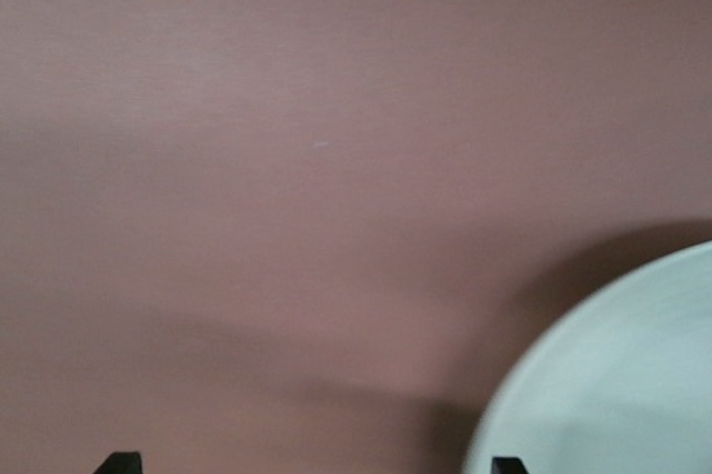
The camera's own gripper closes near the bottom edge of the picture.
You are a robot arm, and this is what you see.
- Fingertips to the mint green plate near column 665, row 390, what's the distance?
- 0.144 m
